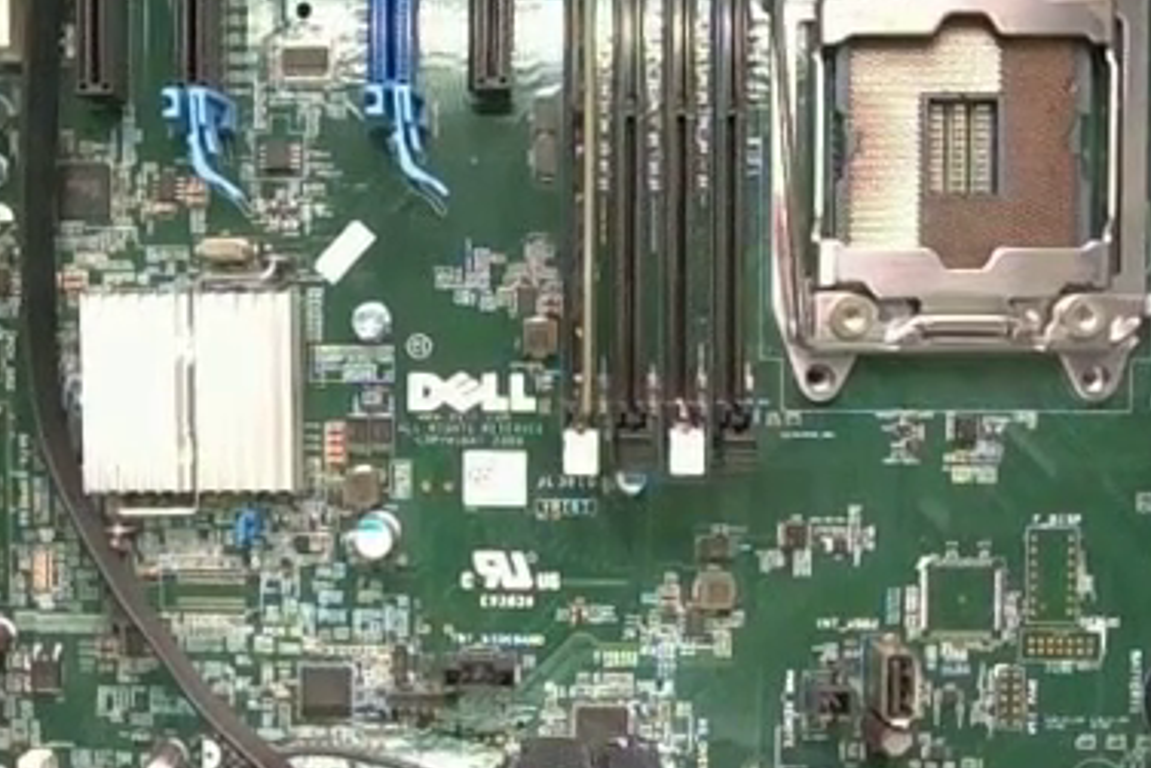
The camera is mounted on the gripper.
Would the finned silver heatsink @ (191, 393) get closer to the centre if the camera's view shifted right?

No.

If the image were flipped left-to-right, on which side of the processor socket would the finned silver heatsink be, left or right?

Right.

Dragging the processor socket to the right in the image: away from the centre or toward the centre?

Away from the centre.

